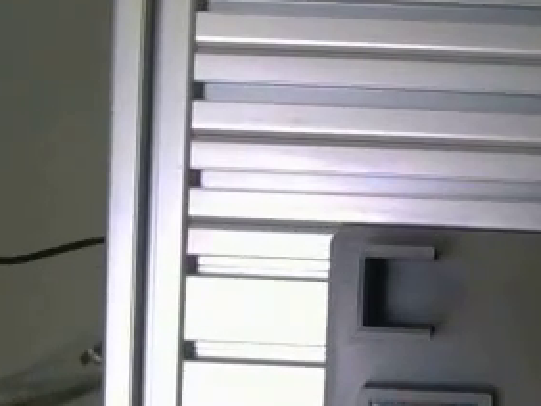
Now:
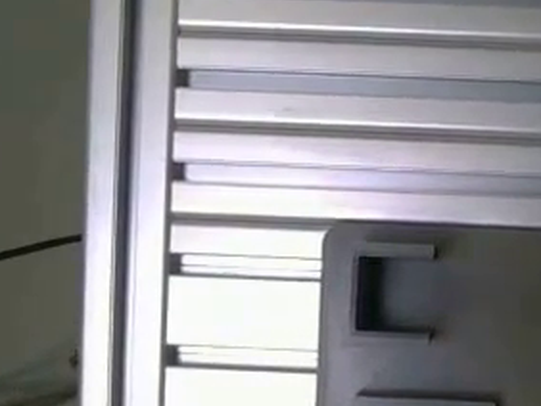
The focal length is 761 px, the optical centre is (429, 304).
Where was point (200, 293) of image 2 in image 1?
[216, 292]
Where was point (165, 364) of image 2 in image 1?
[183, 359]
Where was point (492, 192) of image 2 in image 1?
[488, 197]
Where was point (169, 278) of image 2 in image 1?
[187, 278]
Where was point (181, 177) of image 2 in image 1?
[197, 183]
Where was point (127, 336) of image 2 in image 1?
[147, 332]
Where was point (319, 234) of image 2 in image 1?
[327, 237]
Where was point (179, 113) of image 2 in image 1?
[196, 124]
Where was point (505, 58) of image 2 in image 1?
[501, 72]
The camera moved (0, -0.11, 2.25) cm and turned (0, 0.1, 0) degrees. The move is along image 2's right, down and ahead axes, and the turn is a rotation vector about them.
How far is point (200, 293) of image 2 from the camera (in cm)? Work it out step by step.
In image 1: (216, 292)
Lens distortion: small
With the camera's turn undone = (216, 292) rotated by (0, -0.1, 0) degrees = (215, 292)
Parallax in x = 215 − 200 = 15 px
Pixels from centre = 215 − 429 = -214 px
Depth = (focal length × move right − pixels from centre × move ahead) ÷ parallax = (761 × 0 − (-214) × 2.25) ÷ 15 = (0 − (-481.5)) ÷ 15 = 481.5 ÷ 15 = 32.1 cm
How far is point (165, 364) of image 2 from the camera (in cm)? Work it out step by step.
In image 1: (183, 359)
Lens distortion: small
With the camera's turn undone = (183, 359) rotated by (0, -0.1, 0) degrees = (182, 359)
Parallax in x = 182 − 165 = 17 px
Pixels from centre = 182 − 429 = -247 px
Depth = (focal length × move right − pixels from centre × move ahead) ÷ parallax = (761 × 0 − (-247) × 2.25) ÷ 17 = (0 − (-555.75)) ÷ 17 = 555.75 ÷ 17 = 32.7 cm
